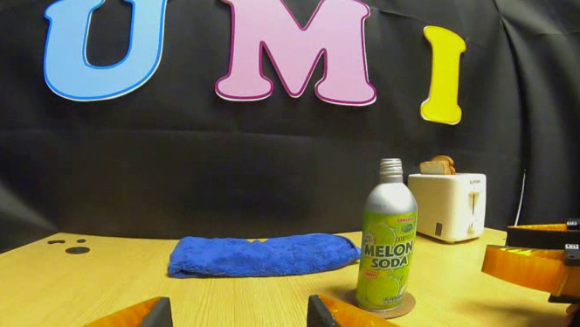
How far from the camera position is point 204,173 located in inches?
23.39

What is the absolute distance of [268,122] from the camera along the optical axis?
0.617 metres

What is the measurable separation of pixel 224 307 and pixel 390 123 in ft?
1.966

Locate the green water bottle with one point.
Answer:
(386, 238)

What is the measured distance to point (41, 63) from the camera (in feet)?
1.408

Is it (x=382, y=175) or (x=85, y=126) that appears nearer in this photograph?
(x=382, y=175)

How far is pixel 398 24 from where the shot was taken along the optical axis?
2.149ft

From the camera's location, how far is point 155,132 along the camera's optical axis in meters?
0.550

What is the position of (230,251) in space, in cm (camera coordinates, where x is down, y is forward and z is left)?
(18.4, 48.2, 10.6)

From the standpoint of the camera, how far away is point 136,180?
553mm

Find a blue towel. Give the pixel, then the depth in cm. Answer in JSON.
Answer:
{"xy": [262, 254], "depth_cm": 47.9}

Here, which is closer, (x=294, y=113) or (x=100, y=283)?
(x=100, y=283)

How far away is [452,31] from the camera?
0.686 m

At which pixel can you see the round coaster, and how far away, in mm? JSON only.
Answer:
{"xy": [403, 308], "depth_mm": 280}

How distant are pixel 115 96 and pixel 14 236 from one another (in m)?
0.515

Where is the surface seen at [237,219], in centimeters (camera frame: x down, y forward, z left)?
(14.6, 62.5, 12.0)

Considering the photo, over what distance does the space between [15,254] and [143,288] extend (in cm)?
34.8

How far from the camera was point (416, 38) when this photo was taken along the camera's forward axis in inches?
26.34

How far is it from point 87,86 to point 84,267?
1.430 feet

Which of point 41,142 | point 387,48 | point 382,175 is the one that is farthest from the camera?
point 387,48
